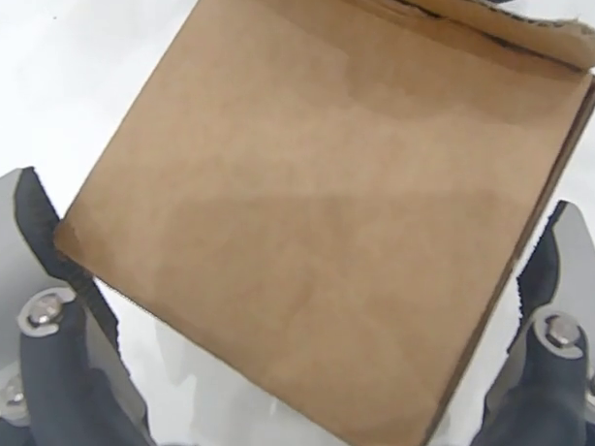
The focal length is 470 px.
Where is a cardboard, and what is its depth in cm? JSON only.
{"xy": [335, 165], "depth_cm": 8.8}
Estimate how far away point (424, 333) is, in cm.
7.8
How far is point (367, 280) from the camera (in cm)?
8.2
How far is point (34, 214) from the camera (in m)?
0.093
